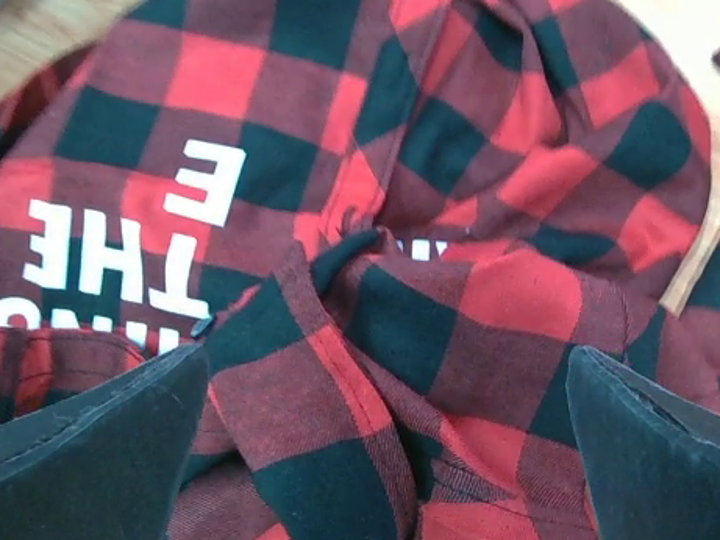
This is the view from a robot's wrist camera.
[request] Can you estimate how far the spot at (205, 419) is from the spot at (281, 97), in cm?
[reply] 14.6
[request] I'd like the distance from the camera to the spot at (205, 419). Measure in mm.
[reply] 237
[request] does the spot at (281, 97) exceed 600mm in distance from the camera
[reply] Nope.
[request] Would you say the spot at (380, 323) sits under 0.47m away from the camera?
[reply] Yep.
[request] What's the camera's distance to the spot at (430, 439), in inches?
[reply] 7.3
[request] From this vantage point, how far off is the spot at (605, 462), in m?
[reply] 0.118
